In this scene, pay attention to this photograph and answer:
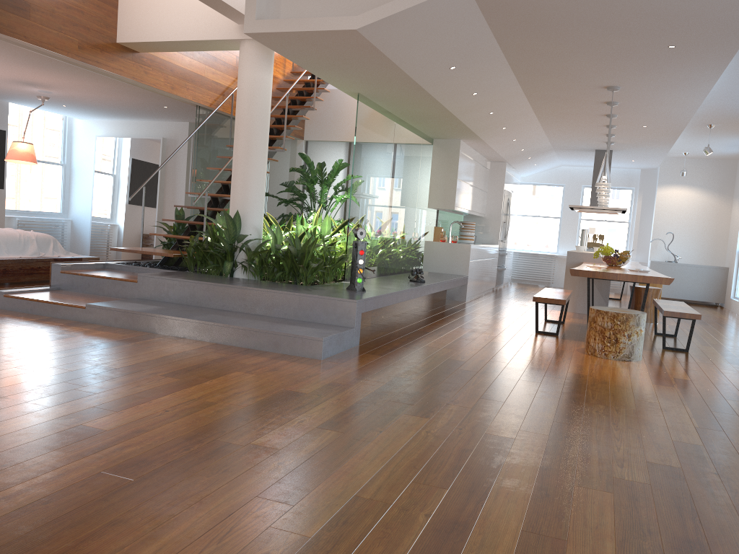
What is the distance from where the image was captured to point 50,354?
13.0 feet

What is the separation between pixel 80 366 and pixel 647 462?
308 cm

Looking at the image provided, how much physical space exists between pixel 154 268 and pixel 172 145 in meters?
4.37

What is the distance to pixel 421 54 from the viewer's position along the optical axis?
5.08 m

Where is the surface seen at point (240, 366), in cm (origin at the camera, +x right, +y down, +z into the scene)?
(-81, 57, 404)

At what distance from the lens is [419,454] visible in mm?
2707

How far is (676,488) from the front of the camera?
2553 mm

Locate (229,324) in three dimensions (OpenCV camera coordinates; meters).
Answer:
(-1.03, 0.35, 4.68)

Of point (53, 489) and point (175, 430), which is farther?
point (175, 430)

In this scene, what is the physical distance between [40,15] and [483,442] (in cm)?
521

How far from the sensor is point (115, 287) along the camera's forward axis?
5762mm

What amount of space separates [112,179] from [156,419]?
8409mm

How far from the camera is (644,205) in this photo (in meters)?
12.8

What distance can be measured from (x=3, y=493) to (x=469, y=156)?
847cm

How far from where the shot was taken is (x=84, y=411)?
293 centimetres

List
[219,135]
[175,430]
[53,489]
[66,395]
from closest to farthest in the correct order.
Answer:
[53,489] → [175,430] → [66,395] → [219,135]

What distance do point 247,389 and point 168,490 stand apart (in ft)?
4.47

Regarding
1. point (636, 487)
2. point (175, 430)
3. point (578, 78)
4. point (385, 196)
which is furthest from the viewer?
point (385, 196)

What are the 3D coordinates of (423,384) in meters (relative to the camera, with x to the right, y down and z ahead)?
(0.33, 0.66, 3.97)

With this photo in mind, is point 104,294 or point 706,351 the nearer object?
point 104,294

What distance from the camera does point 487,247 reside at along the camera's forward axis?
10.3 meters

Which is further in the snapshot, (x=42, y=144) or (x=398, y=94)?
(x=42, y=144)

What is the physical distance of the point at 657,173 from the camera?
1258 centimetres
